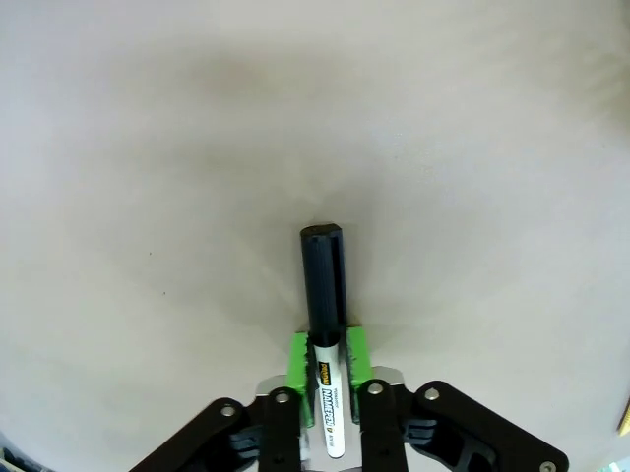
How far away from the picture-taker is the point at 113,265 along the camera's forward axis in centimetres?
13.9

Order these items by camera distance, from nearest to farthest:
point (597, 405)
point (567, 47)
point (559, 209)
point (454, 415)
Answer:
point (454, 415) < point (567, 47) < point (559, 209) < point (597, 405)

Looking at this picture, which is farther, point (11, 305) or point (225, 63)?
point (11, 305)

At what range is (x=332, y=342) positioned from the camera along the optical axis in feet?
0.47

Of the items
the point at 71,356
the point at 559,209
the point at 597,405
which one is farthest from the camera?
the point at 597,405

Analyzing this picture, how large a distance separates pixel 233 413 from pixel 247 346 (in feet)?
0.21

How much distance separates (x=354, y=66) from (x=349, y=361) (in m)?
0.11

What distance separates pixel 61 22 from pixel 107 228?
0.09 m

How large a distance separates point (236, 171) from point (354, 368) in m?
0.08

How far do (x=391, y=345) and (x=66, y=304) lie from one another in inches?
6.31

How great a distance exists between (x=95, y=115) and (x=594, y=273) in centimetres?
24.7

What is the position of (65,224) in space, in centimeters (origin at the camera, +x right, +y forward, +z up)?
(-11.0, 13.1, 0.7)

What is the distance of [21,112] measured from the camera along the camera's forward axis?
4.40 inches

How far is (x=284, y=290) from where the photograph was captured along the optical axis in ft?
0.47

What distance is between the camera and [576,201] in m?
0.13

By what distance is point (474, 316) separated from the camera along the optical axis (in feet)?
0.50

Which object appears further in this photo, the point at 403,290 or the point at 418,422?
the point at 403,290

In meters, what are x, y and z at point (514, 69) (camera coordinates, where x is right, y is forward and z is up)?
(0.079, 0.114, 0.067)

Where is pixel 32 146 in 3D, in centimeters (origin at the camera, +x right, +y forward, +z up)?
(-12.3, 11.8, 4.1)

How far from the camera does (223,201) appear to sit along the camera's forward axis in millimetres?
130

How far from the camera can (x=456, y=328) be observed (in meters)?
0.15

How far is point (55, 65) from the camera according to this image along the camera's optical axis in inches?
4.19

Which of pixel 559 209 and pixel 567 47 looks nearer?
pixel 567 47
